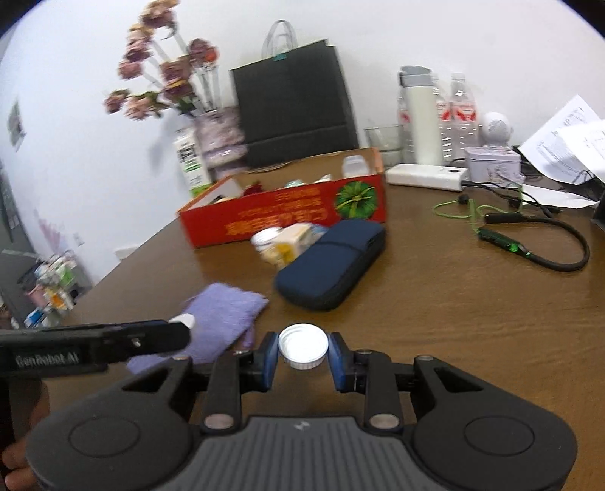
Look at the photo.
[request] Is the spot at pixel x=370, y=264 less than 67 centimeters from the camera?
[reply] Yes
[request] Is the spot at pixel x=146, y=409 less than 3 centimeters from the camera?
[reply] No
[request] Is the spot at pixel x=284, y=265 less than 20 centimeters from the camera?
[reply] No
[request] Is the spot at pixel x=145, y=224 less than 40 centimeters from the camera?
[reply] No
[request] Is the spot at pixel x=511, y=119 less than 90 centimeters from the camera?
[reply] Yes
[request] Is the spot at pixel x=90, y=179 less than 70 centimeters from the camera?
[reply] No
